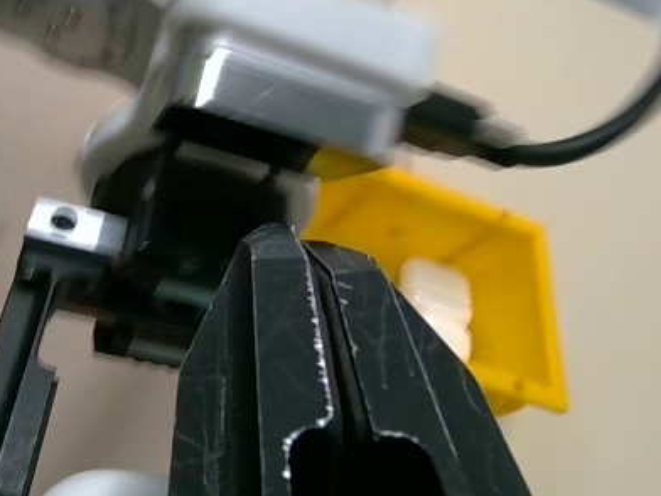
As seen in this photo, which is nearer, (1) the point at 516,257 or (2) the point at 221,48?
(2) the point at 221,48

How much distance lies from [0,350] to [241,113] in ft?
0.223

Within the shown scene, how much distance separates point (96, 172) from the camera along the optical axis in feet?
0.558

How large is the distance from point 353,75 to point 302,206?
40mm

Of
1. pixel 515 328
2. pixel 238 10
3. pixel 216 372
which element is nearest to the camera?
pixel 216 372

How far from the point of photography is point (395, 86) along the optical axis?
0.403 ft

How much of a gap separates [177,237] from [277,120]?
0.106 ft

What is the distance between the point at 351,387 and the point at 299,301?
0.036ft

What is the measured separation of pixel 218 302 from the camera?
0.073 m

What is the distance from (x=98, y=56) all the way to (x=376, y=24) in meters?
0.108

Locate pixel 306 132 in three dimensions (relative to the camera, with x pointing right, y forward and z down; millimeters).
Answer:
(-5, 124, -22)

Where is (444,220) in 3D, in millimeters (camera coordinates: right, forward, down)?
(63, 386, -16)

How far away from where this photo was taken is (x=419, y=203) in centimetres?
37.5

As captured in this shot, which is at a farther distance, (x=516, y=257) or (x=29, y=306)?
(x=516, y=257)

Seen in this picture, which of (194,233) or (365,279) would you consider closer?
(365,279)

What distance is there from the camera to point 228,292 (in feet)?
0.243

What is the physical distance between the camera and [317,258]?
0.268 feet

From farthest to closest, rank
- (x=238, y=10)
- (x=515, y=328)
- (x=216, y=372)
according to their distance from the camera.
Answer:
(x=515, y=328) → (x=238, y=10) → (x=216, y=372)

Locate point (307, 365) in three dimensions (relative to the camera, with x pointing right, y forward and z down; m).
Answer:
(-0.002, 0.064, 0.011)

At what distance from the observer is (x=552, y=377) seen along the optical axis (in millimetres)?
364

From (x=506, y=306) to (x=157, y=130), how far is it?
0.982 ft

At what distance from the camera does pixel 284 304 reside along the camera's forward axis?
7.0 centimetres

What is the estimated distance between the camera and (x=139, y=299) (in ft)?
0.481
